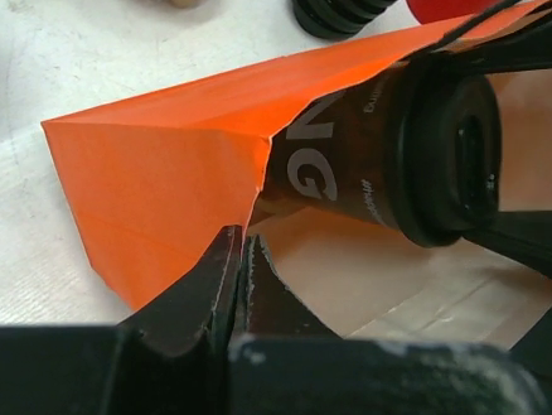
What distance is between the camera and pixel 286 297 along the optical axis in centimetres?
9.4

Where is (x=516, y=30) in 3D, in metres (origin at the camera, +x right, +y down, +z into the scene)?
(0.085, -0.062, 0.174)

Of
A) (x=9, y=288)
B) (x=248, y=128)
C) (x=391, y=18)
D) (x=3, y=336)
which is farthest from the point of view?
(x=391, y=18)

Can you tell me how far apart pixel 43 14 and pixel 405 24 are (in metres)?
0.393

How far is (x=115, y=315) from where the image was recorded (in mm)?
361

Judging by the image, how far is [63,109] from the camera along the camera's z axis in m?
0.396

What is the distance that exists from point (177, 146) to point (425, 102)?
0.106 metres

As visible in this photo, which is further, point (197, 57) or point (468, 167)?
point (197, 57)

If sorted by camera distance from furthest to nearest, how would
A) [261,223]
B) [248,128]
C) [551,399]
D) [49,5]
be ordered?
[551,399] > [49,5] > [261,223] > [248,128]

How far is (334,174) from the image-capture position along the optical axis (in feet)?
0.752

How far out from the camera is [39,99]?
0.391 m

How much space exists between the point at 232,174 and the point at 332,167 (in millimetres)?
107

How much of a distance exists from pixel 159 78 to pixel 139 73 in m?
0.018

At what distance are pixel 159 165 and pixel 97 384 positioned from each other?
13.1cm

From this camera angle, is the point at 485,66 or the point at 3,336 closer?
the point at 3,336

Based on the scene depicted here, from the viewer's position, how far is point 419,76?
0.652 feet

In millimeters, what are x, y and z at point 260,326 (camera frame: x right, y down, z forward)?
(-3, 19, 79)

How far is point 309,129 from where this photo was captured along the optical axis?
23.7 centimetres

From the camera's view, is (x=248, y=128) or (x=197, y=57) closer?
(x=248, y=128)

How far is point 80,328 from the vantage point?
34 mm

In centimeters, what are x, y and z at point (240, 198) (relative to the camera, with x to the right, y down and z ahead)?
(-1.0, -0.2, 13.1)

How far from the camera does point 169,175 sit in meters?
0.156
